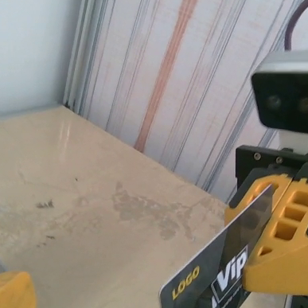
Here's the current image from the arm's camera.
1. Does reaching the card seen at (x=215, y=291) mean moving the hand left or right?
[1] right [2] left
[1] right
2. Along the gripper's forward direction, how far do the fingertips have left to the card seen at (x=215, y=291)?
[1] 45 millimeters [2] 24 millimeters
[2] 24 millimeters
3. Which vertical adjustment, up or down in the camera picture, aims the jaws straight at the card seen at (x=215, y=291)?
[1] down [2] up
[1] down
